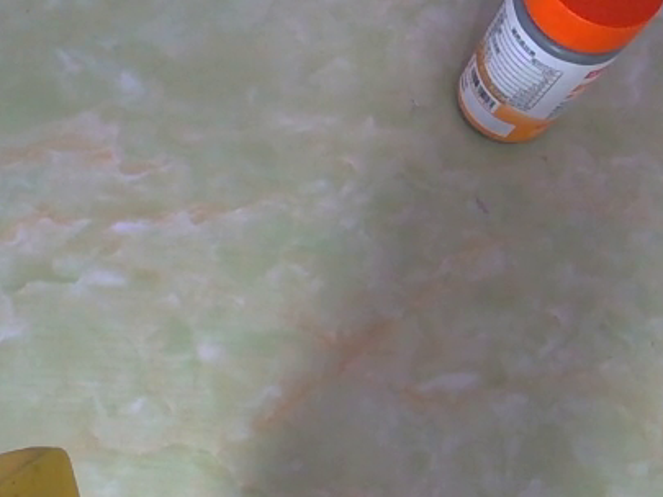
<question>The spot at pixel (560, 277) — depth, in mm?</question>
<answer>Approximately 309 millimetres.</answer>
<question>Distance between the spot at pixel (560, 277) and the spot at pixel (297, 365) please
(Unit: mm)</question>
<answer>Best guess: 135 millimetres.</answer>
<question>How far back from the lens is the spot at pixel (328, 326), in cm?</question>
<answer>Close to 29.2 centimetres.</answer>
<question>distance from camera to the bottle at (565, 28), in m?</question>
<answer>Looks like 0.228 metres.</answer>
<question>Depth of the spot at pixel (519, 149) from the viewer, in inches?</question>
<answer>The camera is 12.8 inches from the spot at pixel (519, 149).</answer>
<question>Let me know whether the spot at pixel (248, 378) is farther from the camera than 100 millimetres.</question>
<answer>Yes.</answer>
